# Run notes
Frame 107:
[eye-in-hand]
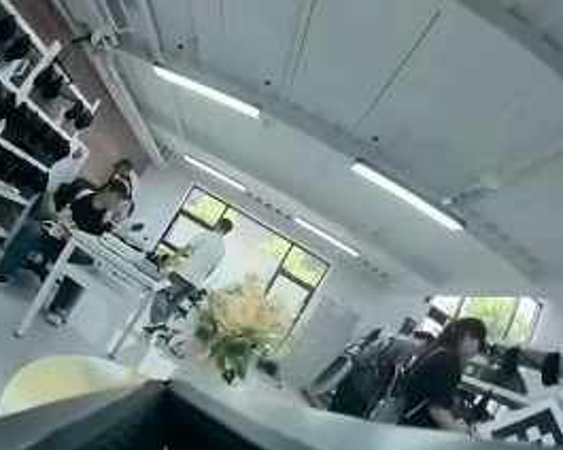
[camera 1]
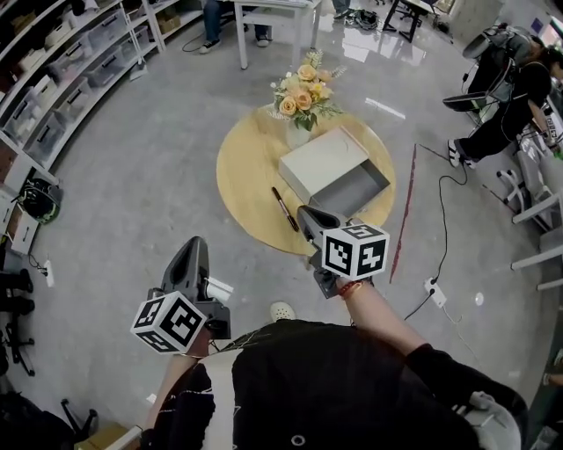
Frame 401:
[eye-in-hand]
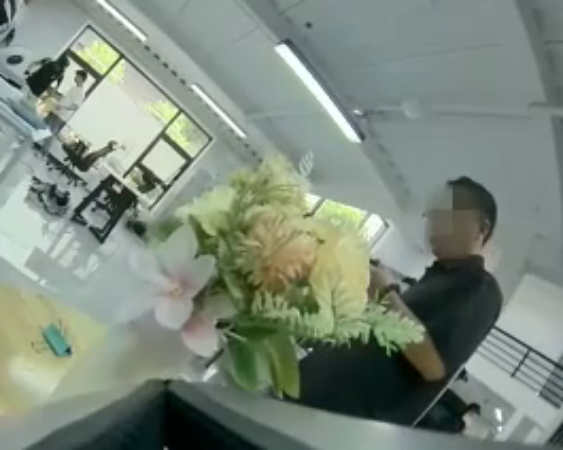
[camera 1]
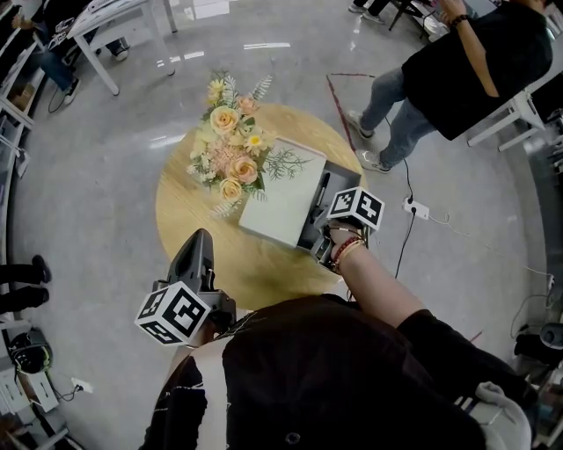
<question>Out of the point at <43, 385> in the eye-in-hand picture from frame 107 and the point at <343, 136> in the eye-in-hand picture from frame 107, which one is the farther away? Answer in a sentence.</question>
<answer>When the point at <43, 385> in the eye-in-hand picture from frame 107 and the point at <343, 136> in the eye-in-hand picture from frame 107 are compared by camera distance, the farther is the point at <343, 136> in the eye-in-hand picture from frame 107.</answer>
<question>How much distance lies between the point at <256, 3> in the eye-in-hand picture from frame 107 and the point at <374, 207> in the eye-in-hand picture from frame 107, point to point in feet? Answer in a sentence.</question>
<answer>The point at <256, 3> in the eye-in-hand picture from frame 107 and the point at <374, 207> in the eye-in-hand picture from frame 107 sit about 9.8 ft from each other.</answer>
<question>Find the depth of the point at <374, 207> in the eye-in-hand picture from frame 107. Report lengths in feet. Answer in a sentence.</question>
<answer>Relative to the camera, the point at <374, 207> in the eye-in-hand picture from frame 107 sits at a depth of 14.7 ft.</answer>
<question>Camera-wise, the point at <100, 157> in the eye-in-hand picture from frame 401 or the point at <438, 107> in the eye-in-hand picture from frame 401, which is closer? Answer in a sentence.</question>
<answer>The nearer to the camera, of the point at <100, 157> in the eye-in-hand picture from frame 401 and the point at <438, 107> in the eye-in-hand picture from frame 401, is the point at <438, 107> in the eye-in-hand picture from frame 401.</answer>
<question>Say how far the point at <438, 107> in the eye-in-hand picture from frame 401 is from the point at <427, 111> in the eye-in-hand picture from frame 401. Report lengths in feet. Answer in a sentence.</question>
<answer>The Euclidean distance from the point at <438, 107> in the eye-in-hand picture from frame 401 to the point at <427, 111> in the eye-in-hand picture from frame 401 measures 0.3 ft.</answer>
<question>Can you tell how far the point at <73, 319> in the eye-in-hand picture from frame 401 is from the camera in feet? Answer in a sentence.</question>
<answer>From where the picture was taken, the point at <73, 319> in the eye-in-hand picture from frame 401 is about 1.3 ft away.</answer>
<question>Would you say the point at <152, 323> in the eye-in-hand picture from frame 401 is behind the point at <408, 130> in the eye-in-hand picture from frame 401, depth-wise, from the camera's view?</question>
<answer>No.</answer>
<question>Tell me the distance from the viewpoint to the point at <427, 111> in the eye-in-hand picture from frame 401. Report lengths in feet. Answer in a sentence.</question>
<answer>Looking through the camera, the point at <427, 111> in the eye-in-hand picture from frame 401 is about 8.6 ft away.</answer>
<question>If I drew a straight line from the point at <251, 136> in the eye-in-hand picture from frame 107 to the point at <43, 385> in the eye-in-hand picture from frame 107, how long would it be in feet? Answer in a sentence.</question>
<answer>In the real scene, the point at <251, 136> in the eye-in-hand picture from frame 107 and the point at <43, 385> in the eye-in-hand picture from frame 107 are separated by 13.8 ft, point to point.</answer>
